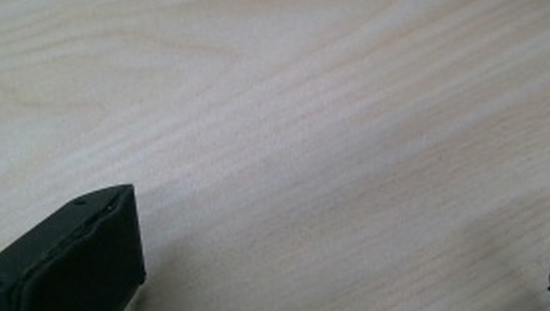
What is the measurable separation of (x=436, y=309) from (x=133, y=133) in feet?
0.29

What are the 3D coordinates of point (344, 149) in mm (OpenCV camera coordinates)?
(19, -2, 115)

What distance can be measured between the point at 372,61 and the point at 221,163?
0.173 feet

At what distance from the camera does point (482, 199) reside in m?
0.11

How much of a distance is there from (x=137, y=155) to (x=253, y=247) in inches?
1.57

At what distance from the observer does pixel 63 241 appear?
0.223 ft

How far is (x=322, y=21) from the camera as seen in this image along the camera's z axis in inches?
5.24

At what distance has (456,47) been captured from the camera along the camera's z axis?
12.8 centimetres

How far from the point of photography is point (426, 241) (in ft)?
0.34

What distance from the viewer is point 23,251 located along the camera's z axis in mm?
65

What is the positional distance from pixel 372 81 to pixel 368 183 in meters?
0.03

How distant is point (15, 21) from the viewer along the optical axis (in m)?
0.14

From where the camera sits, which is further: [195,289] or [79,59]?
[79,59]

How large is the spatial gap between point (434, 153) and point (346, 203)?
0.092 feet

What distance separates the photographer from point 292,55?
12.8 centimetres

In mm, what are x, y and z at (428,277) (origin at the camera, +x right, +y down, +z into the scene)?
(37, 29, 100)

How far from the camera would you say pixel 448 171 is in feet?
0.36

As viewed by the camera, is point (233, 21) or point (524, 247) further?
point (233, 21)

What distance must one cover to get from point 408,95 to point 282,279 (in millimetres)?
62

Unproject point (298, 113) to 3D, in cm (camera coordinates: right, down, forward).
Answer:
(0.7, -1.1, 12.0)
